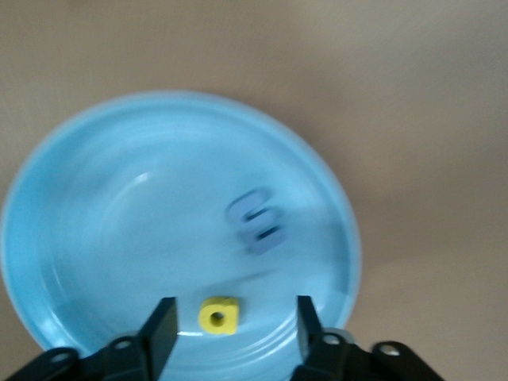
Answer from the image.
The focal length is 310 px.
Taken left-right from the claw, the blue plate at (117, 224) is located 2.9 inches left.
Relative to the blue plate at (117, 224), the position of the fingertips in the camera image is lower.
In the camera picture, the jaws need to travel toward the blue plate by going up.
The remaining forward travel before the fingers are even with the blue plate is 0.9 inches.
